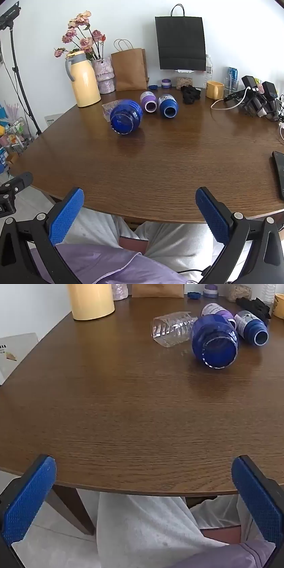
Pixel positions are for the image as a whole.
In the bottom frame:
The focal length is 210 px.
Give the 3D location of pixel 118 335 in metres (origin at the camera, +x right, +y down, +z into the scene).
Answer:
(-0.059, -0.219, 0.466)

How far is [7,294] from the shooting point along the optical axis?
2.427ft

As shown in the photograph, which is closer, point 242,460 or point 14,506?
point 14,506

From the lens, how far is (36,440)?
269 mm

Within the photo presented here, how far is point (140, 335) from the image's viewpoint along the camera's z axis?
1.493ft

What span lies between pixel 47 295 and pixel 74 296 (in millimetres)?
417

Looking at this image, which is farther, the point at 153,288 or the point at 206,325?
the point at 153,288

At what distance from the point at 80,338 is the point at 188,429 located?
0.368 meters

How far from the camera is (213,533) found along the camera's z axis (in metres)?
0.362

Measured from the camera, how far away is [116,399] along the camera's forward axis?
0.314 m

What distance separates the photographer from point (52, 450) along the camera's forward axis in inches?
10.15

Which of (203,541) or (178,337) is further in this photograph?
(178,337)

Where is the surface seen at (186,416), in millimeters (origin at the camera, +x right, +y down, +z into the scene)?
(62, -12, 282)

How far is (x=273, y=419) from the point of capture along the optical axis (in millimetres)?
264

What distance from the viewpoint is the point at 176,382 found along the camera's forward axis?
332 mm

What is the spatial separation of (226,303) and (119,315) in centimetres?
39.8

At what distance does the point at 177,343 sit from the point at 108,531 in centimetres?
38.7
